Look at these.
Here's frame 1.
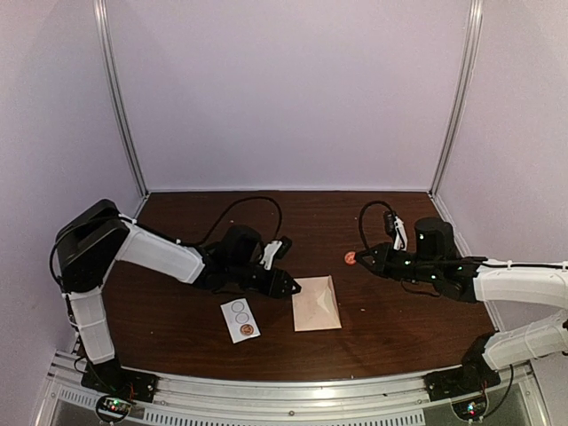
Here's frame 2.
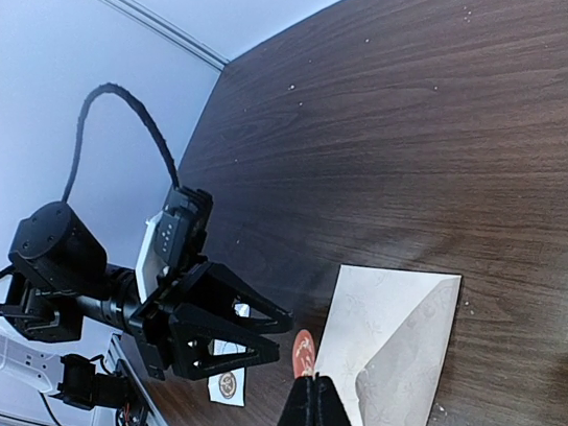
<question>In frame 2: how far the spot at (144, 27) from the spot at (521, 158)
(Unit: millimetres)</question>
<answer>864</answer>
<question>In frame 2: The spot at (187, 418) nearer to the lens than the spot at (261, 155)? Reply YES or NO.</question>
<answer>YES</answer>
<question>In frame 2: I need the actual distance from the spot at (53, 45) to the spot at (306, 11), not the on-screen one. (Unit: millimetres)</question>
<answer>567</answer>
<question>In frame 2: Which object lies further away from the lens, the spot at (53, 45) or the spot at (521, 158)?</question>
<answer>spot at (53, 45)</answer>
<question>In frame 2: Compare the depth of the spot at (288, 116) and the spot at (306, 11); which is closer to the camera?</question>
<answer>spot at (288, 116)</answer>
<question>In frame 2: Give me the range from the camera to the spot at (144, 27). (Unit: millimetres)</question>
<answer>755</answer>
